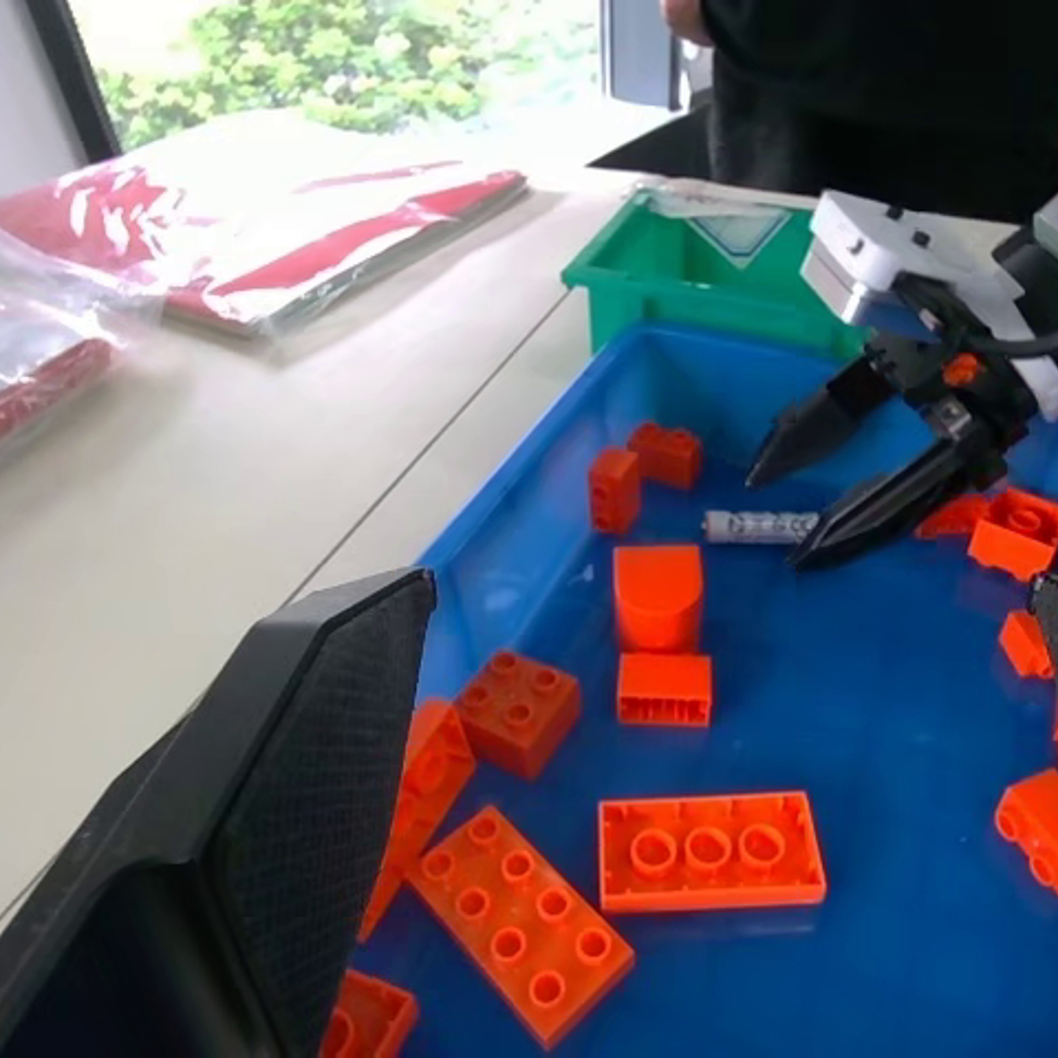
Input: Is the silvery AA battery a place that the orange brick @ (549, 953) reaches by moving closer to the camera or farther from the camera?
Output: Farther
Input: From the camera's view, compared with the silvery AA battery, is the orange brick @ (549, 953) right or left?
Output: Left
Input: Which way in the image, up or down, should the robot move the silvery AA battery to put it at the orange brick @ (549, 953)?
Output: Down
Input: Would a finger opening of 1 centimeter be wide enough for the orange brick @ (549, 953)? Write 1 for yes and 0 for no.
Output: 0
